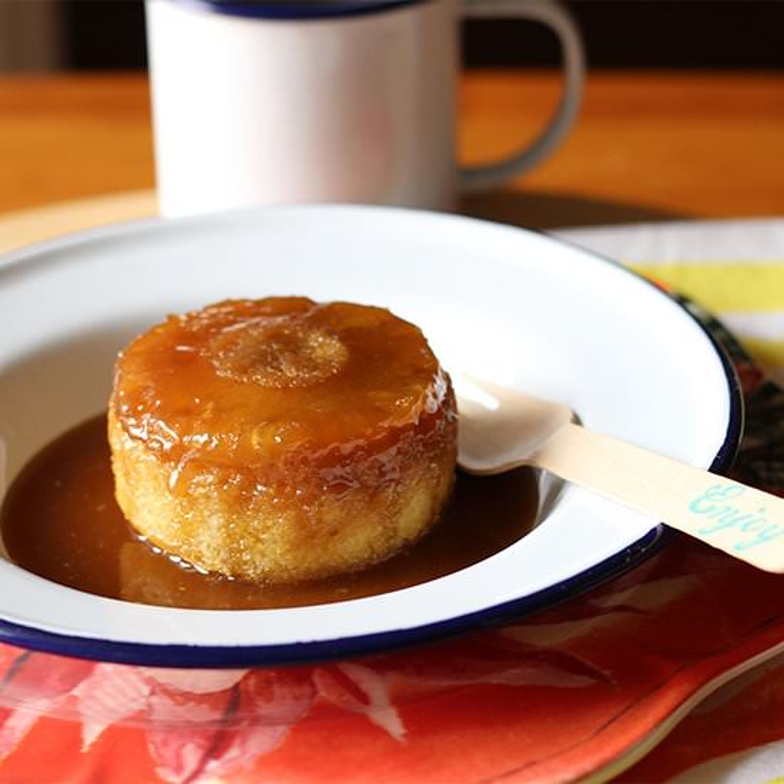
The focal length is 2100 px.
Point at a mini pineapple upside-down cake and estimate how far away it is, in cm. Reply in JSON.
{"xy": [282, 436], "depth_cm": 44.5}
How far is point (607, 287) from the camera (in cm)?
51.3
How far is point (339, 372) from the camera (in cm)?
46.3
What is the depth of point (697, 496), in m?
0.423
